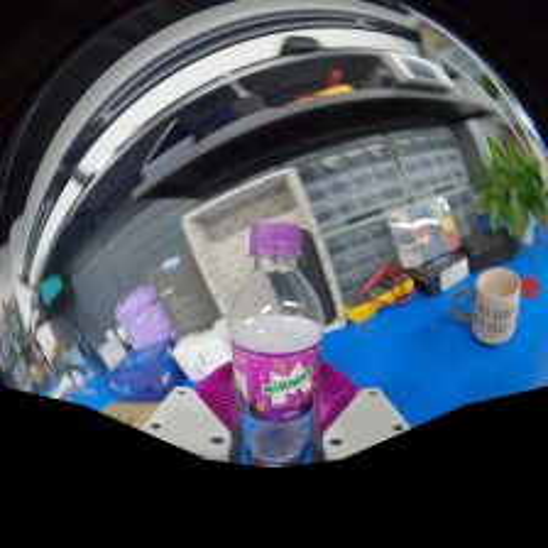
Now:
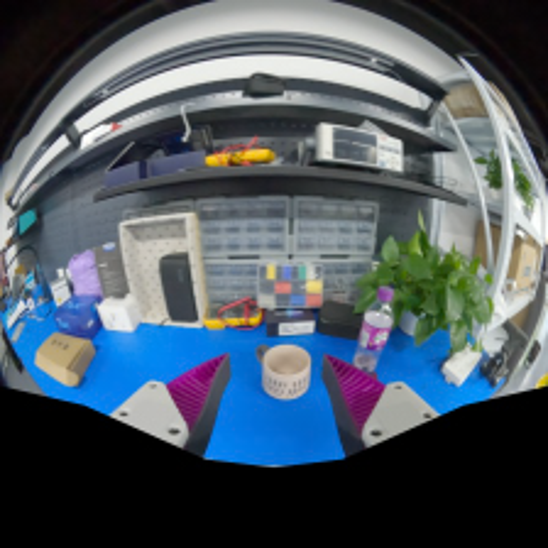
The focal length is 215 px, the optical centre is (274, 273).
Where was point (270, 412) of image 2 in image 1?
[503, 361]
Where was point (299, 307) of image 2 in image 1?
[443, 252]
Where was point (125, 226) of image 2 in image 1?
[193, 219]
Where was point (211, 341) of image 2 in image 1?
[370, 333]
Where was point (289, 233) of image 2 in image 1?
[400, 174]
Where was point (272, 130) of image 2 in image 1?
hidden
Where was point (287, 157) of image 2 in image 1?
hidden
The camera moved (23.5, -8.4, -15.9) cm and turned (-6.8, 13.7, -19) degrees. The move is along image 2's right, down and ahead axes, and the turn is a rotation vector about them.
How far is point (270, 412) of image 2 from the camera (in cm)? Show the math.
Match in image 1: (503, 361)
Lens distortion: too large to triangulate
Depth by eye ≈ 36.4 cm
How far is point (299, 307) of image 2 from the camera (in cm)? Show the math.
Match in image 1: (443, 252)
Lens distortion: too large to triangulate
Depth by eye ≈ 63.8 cm
